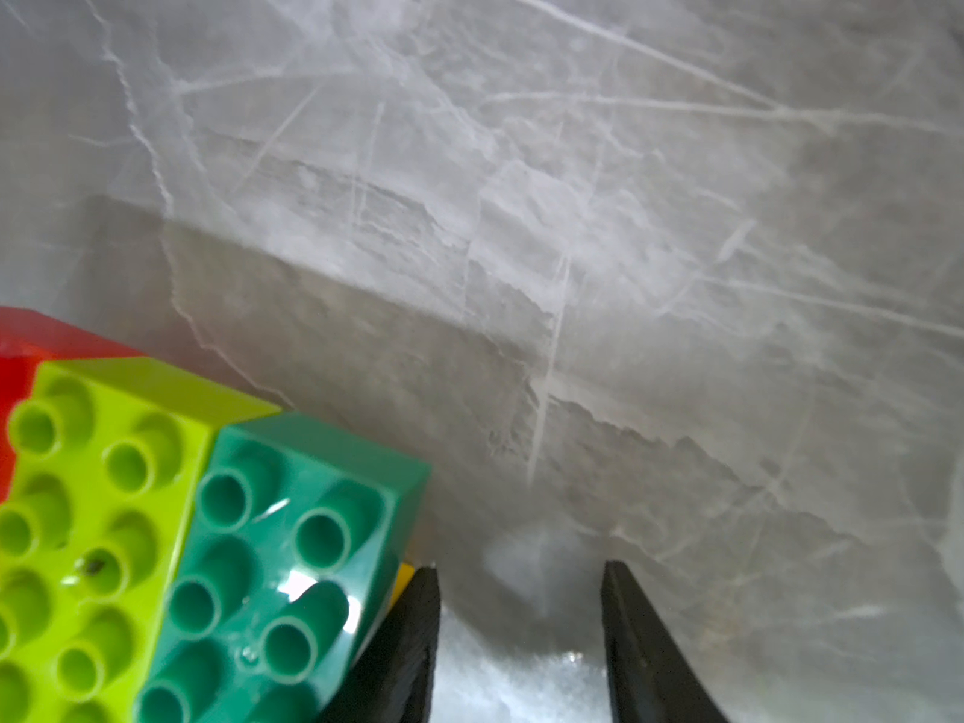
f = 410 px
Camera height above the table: 98 mm.
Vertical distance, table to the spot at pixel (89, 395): 36 mm.
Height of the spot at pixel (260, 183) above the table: 0 mm.
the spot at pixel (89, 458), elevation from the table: 37 mm.
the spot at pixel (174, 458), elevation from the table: 37 mm.
